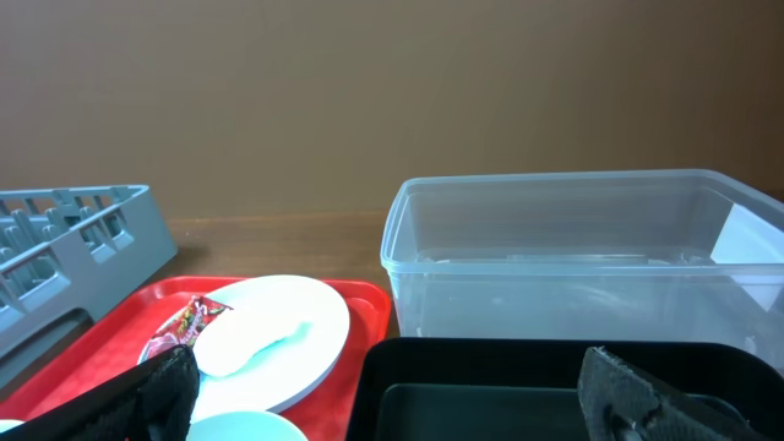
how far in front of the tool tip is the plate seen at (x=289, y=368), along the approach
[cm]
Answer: ~18.5 cm.
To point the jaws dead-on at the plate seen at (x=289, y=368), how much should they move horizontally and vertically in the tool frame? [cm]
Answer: Left: 8.6 cm and down: 18.6 cm.
